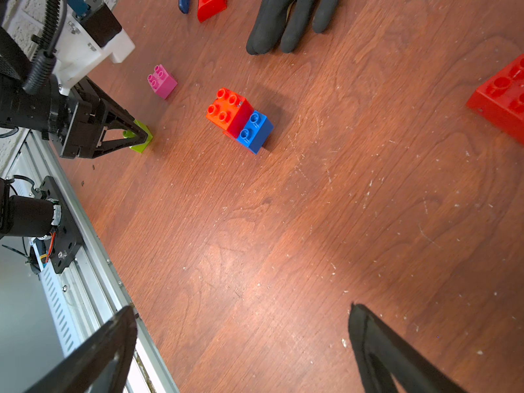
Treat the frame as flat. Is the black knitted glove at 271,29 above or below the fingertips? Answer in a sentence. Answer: In the frame, the black knitted glove at 271,29 is above the fingertips.
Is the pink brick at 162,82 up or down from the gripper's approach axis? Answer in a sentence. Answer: For pointing at the pink brick at 162,82, the required vertical shift in the tool frame is up.
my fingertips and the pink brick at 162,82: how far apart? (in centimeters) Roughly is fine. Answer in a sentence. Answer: Distance from the claw tips to the pink brick at 162,82 is estimated at 31 cm.
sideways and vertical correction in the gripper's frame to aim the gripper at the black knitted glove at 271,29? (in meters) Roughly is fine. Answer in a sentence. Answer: The sideways and vertical offset from the gripper's axis to the black knitted glove at 271,29 is 0.03 m to the right and 0.13 m up.
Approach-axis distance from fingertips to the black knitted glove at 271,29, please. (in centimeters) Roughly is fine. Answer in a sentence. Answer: Only counting the approach direction, the black knitted glove at 271,29 is forward of the fingertip plane by 23 cm.
